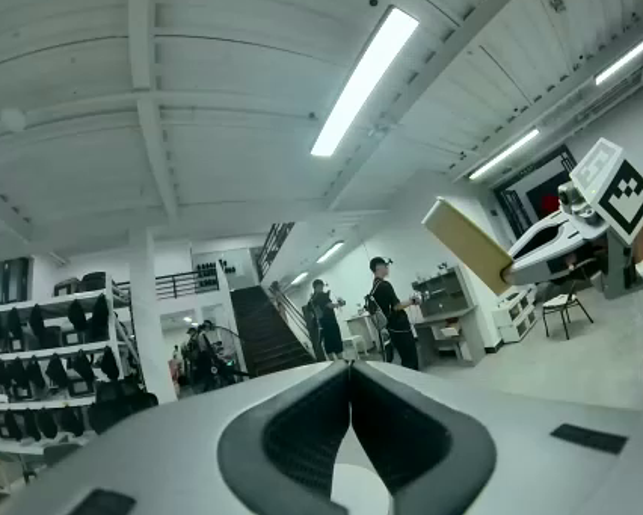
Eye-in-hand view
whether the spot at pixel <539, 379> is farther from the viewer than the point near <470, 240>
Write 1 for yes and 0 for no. 1
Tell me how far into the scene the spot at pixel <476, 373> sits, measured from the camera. 2.1 meters.
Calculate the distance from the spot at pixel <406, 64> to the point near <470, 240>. 2.0 meters.
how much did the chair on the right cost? the photo doesn't show a price, so i can't tell what the chair cost.
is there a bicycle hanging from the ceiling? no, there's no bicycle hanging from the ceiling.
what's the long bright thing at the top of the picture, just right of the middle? a ceiling light
